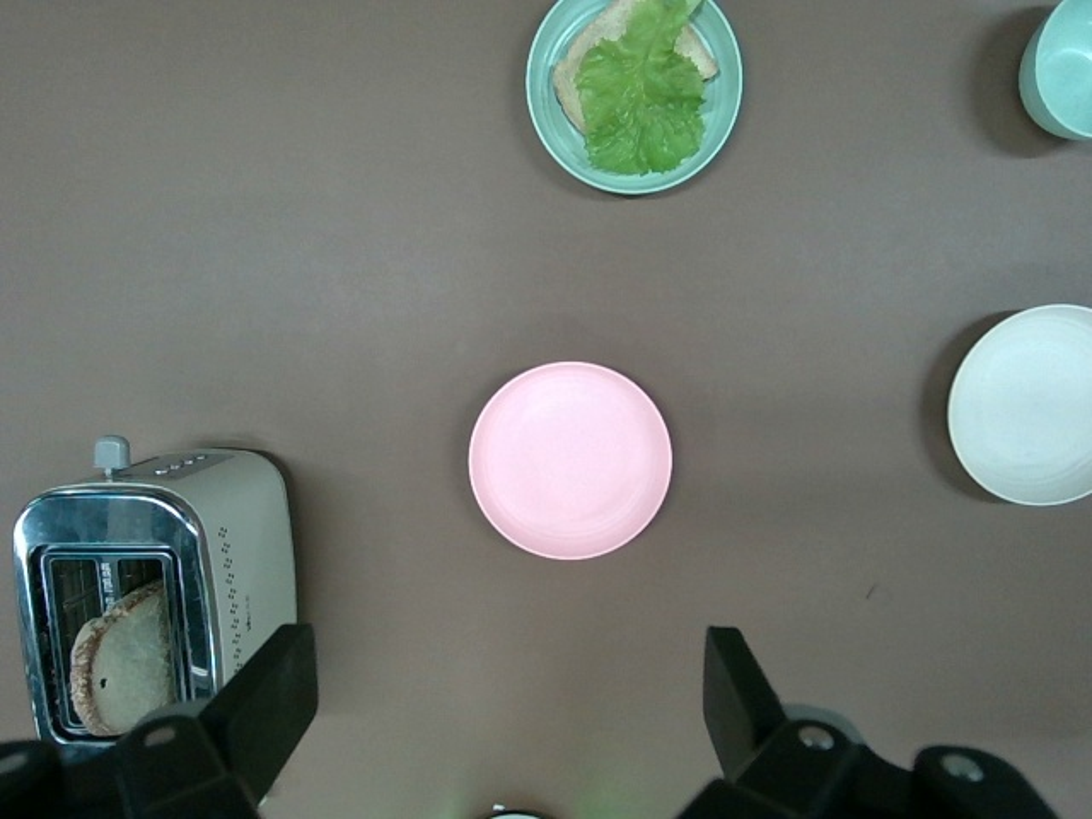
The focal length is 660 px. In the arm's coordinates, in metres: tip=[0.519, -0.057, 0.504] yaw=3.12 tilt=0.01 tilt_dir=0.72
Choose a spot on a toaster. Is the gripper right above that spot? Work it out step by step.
Toaster: pixel (195, 521)
Where the gripper would land: (545, 431)
Gap right in the image ≈ -0.270 m
Gap up in the image ≈ -0.047 m
Image right, in the arm's axes = (cos(yaw), sin(yaw)) = (cos(3.12), sin(3.12)) = (-1.000, 0.022)
Image up, in the arm's axes = (-sin(yaw), cos(yaw)) = (-0.022, -1.000)
Move = gap right · image right + gap up · image up = -0.270 · (-1.000, 0.022) + (-0.047) · (-0.022, -1.000) = (0.271, 0.041) m
Goal = tip + move = (0.519, -0.057) + (0.271, 0.041) = (0.790, -0.016) m
Distance to move = √(0.271² + 0.041²) = 0.274 m
Lined up (within 0.02 m)? 0.274 ≥ 0.02, so no
